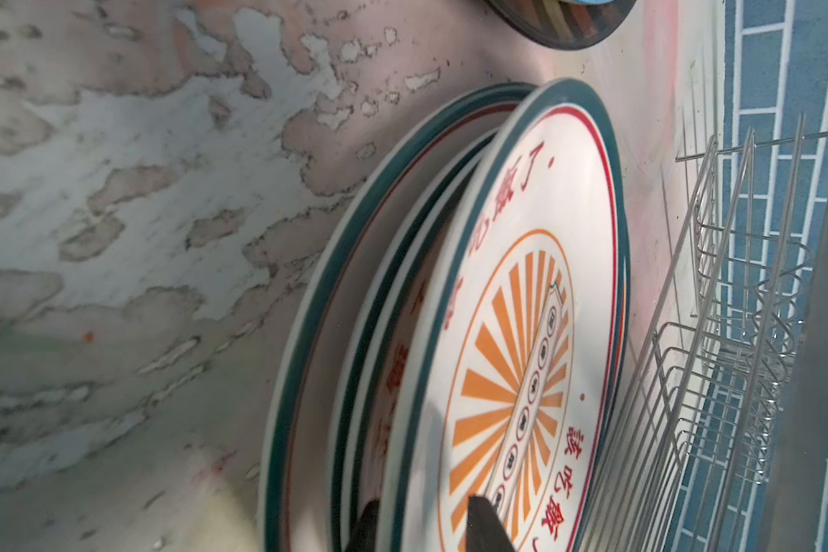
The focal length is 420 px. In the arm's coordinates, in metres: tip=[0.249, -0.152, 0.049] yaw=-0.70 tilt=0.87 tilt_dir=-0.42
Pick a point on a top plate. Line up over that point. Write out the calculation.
Top plate: at (514, 355)
Where the gripper would land: (314, 440)
Error right in the picture ≈ 0.071 m
Error up in the picture ≈ 0.007 m
Picture right, in the arm's axes = (cos(yaw), sin(yaw)) = (cos(-0.70), sin(-0.70)) = (0.765, -0.644)
Picture up, in the arm's axes = (-sin(yaw), cos(yaw)) = (0.644, 0.765)
Move = error right × picture right + error up × picture up = 0.071 × (0.765, -0.644) + 0.007 × (0.644, 0.765) = (0.059, -0.040) m
Goal = tip + move = (0.249, -0.152) + (0.059, -0.040) = (0.308, -0.192) m
Distance to move = √(0.059² + (-0.040)²) = 0.071 m
Lined up before moving (within 0.02 m)? 0.071 ≥ 0.02, so no
